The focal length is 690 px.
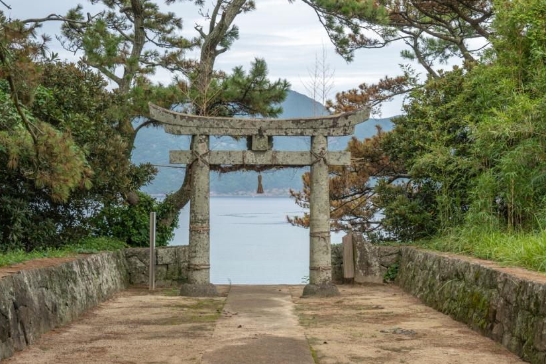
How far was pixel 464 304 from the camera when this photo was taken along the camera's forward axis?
26.4 ft

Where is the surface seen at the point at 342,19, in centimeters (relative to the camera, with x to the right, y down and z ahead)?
(142, -334, 1420)

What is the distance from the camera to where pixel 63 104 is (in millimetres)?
11573

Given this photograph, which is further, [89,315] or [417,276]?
[417,276]

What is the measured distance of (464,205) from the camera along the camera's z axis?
12305 millimetres

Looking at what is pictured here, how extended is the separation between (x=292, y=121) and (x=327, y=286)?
2739 millimetres

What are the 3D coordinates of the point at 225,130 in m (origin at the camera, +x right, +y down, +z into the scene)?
(-0.78, -0.84, 11.38)

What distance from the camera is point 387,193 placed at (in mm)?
13662

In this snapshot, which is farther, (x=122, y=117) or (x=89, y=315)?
(x=122, y=117)

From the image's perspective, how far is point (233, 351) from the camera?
630 centimetres

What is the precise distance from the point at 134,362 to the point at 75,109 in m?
6.68

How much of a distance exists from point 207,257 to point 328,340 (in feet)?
15.6

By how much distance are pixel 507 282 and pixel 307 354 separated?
2169 millimetres

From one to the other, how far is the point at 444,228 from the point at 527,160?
305 cm

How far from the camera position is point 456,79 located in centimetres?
1307

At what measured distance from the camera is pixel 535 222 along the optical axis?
942cm

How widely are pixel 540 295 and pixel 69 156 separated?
4981 mm

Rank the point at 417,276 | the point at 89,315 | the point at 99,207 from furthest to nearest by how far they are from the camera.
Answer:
the point at 99,207, the point at 417,276, the point at 89,315

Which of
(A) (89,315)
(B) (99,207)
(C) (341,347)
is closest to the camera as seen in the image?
(C) (341,347)

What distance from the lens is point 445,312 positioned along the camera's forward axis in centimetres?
881

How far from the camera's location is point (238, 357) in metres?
5.98

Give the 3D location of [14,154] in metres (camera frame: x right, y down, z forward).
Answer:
(-2.93, -0.31, 7.85)

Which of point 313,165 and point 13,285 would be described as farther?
point 313,165
